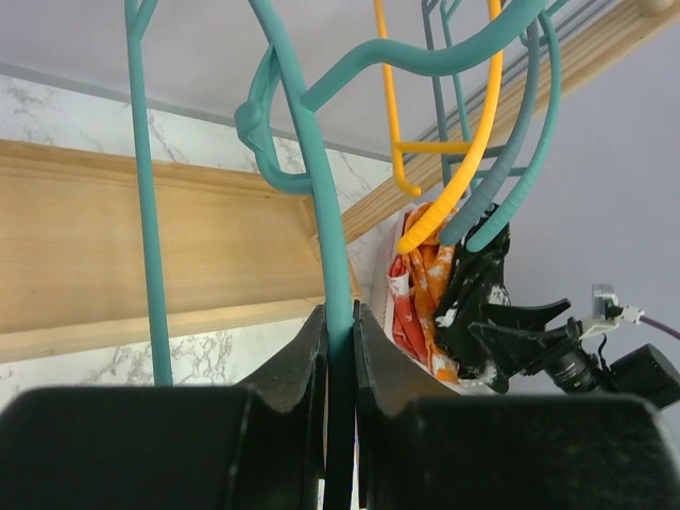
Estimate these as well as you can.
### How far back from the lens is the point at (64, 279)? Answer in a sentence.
The depth is 47.3 centimetres.

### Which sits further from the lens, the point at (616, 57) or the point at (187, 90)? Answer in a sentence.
I think the point at (187, 90).

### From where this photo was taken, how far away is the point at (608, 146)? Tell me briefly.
Looks like 78.4 centimetres.

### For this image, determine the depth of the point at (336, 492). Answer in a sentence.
It's 9.9 centimetres away.

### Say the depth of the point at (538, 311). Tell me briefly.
60.7 centimetres, roughly.

